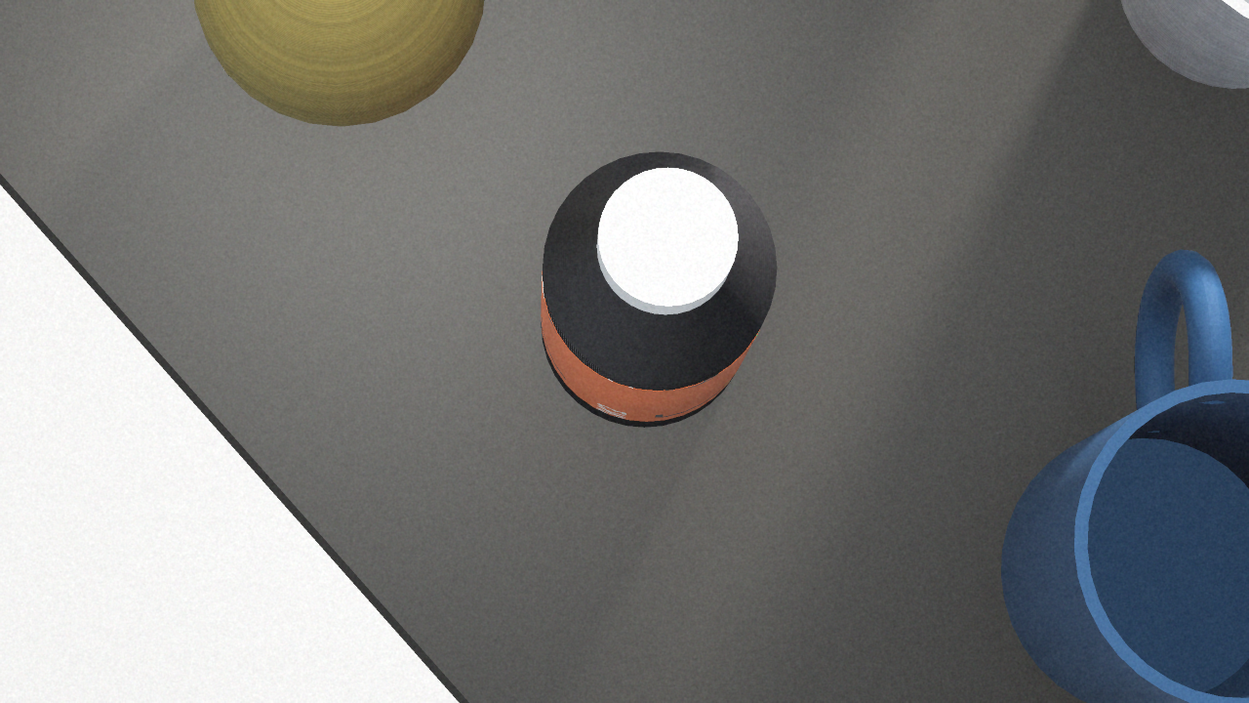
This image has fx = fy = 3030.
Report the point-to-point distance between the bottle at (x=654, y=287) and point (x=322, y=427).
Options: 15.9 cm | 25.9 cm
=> 15.9 cm
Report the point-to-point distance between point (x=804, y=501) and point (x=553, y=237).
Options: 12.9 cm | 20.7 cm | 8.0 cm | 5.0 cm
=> 12.9 cm
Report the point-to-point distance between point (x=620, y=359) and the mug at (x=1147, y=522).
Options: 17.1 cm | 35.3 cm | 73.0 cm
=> 17.1 cm
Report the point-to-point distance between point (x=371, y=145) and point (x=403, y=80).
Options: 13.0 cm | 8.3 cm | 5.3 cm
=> 5.3 cm
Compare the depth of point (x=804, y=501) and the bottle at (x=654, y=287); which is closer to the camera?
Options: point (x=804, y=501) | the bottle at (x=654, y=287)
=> the bottle at (x=654, y=287)
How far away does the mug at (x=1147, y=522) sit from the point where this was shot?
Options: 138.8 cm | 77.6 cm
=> 77.6 cm
